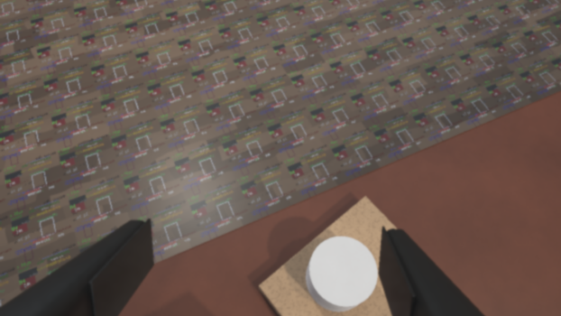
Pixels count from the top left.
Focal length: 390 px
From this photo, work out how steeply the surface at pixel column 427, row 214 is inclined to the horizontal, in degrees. 0
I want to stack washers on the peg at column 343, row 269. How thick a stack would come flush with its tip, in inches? 1.2
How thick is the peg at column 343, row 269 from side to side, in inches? 1.8
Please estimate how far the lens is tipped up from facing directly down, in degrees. 27
